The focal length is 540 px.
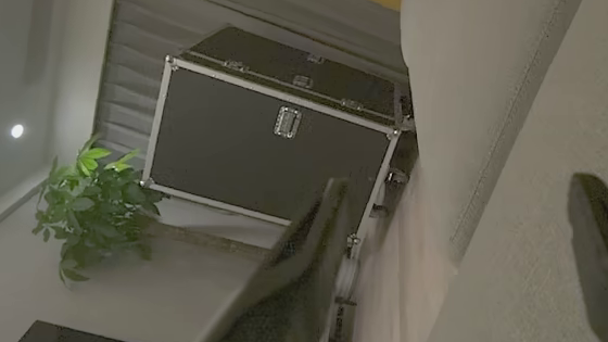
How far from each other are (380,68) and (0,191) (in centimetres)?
250.1

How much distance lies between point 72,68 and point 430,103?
3588 mm

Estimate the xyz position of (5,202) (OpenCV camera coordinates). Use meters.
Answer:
(-1.786, 0.188, 3.887)

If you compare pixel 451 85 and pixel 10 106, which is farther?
pixel 10 106

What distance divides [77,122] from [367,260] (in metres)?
2.221

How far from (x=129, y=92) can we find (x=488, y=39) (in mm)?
3691

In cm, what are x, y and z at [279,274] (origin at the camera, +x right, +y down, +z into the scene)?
(-0.3, 1.5, 8.5)

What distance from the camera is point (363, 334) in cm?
278.3

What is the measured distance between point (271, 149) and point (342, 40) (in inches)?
45.33

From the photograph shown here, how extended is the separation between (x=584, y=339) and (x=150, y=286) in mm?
3512

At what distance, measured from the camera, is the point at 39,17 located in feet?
11.914

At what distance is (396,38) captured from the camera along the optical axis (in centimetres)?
352.2

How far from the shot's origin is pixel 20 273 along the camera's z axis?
11.285 feet

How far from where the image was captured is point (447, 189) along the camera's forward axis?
0.672 m

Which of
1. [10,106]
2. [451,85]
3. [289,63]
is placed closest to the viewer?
[451,85]

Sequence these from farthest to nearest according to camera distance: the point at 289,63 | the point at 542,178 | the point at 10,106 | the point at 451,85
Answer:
the point at 10,106, the point at 289,63, the point at 451,85, the point at 542,178

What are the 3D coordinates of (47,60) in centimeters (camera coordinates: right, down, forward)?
(-157.3, -70.7, 388.2)

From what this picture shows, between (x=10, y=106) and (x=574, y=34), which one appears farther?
(x=10, y=106)

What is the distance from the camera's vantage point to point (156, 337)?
3.212m

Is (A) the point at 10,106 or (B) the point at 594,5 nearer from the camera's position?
(B) the point at 594,5

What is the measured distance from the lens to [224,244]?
364.2 cm

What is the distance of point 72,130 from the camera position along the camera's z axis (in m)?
4.178

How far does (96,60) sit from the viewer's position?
12.900 feet
